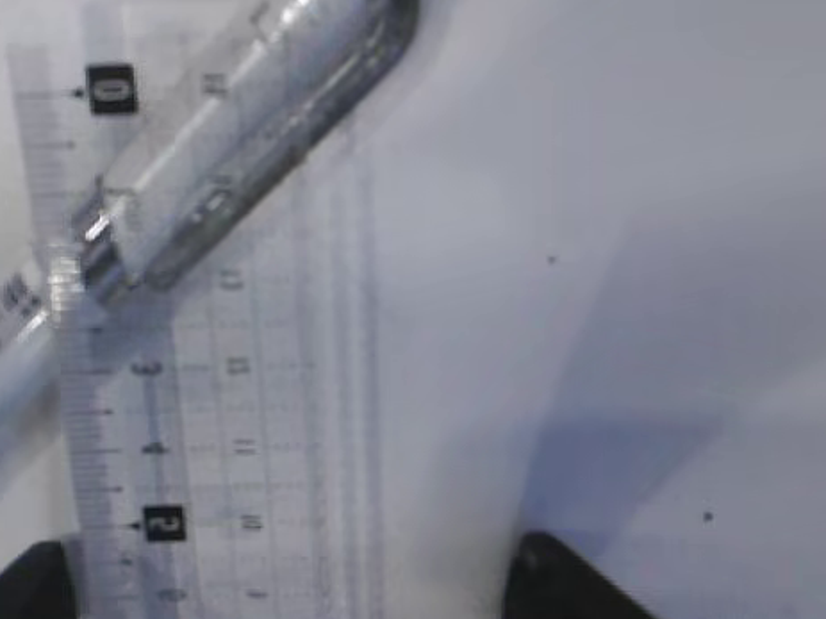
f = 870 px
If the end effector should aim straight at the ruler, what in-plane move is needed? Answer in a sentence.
Move 0.8 cm to the left and 2.6 cm up.
